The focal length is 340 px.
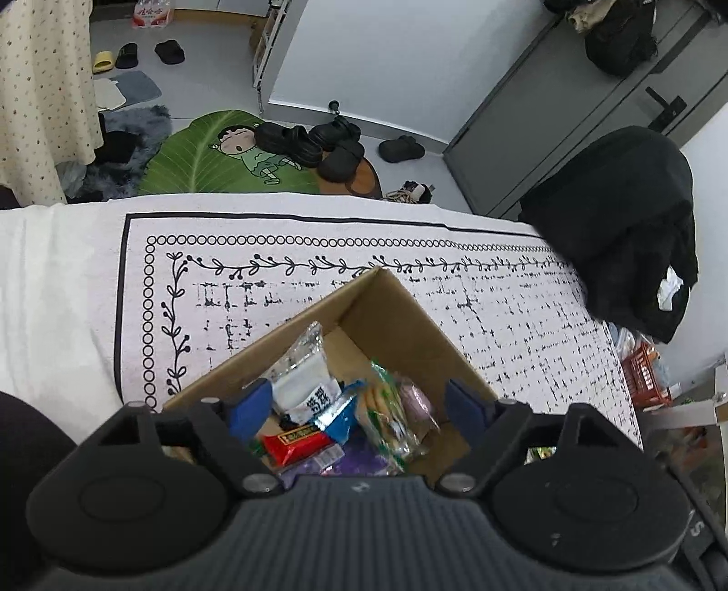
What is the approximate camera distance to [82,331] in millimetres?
218

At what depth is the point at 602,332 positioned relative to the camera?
526 mm

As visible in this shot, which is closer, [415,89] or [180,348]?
[180,348]

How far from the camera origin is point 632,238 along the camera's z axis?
454 millimetres

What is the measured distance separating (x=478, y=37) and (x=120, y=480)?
150.4 centimetres

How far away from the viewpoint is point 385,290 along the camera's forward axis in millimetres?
276

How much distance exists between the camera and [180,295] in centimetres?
27.7

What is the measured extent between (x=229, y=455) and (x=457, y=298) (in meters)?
0.387

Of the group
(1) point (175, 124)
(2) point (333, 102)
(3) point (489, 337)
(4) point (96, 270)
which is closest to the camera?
(4) point (96, 270)

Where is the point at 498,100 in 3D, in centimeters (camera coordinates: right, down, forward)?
(62.4, -90.5, 122.2)

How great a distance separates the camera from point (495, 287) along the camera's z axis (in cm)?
46.3

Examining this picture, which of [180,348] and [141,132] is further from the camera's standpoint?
[141,132]

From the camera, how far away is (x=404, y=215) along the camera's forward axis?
442mm

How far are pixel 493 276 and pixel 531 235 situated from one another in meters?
0.181

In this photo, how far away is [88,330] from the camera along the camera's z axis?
0.726 feet

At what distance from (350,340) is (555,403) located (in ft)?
1.006

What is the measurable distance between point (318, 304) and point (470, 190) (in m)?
1.413

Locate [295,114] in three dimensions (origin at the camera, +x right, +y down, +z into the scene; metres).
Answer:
(-0.248, -0.729, 1.150)

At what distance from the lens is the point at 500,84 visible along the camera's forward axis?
1185mm

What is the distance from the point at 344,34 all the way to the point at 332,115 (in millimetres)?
350

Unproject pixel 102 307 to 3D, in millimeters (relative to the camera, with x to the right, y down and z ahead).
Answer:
(-226, 4, 236)

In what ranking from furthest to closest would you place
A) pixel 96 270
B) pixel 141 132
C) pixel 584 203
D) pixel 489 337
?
1. pixel 141 132
2. pixel 584 203
3. pixel 489 337
4. pixel 96 270

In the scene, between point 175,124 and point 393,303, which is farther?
point 175,124
